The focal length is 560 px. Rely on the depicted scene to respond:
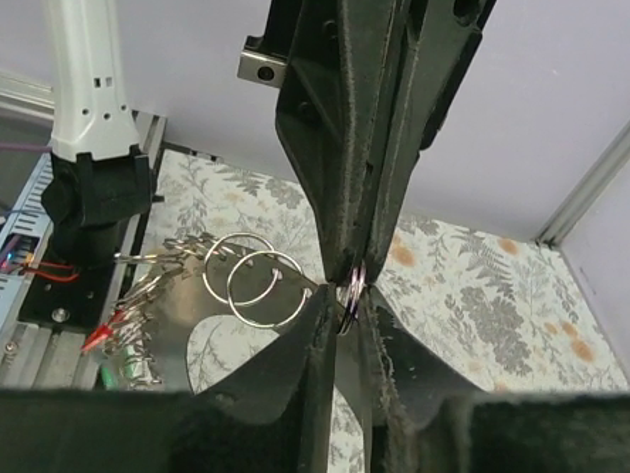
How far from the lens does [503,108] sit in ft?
2.815

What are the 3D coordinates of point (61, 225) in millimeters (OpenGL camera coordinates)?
(-241, 11, -544)

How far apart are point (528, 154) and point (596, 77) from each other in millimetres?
160

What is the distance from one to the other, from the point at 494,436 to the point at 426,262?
0.806 m

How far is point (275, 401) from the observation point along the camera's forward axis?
7.5 cm

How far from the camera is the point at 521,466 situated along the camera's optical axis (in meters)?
0.031

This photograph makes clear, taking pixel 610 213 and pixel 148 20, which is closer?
pixel 148 20

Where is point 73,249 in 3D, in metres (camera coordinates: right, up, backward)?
(-0.242, -0.013, -0.573)

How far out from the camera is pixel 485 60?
0.802m

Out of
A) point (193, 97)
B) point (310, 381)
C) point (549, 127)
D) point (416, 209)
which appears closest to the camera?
point (310, 381)

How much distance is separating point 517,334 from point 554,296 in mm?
148

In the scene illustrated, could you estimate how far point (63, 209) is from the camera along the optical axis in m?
0.517

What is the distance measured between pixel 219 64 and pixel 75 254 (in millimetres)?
356

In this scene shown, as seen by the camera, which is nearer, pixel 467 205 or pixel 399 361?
pixel 399 361

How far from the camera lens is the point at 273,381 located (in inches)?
3.31

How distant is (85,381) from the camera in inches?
20.34

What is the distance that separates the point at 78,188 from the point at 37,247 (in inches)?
5.62

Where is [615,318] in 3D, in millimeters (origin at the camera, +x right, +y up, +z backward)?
(486, -134, -868)

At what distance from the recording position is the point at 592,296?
3.009 ft

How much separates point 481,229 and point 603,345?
0.304m

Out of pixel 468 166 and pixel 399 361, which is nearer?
pixel 399 361

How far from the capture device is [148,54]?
78.0 cm

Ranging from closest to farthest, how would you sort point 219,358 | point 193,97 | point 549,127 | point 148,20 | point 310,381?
point 310,381 < point 219,358 < point 148,20 < point 193,97 < point 549,127
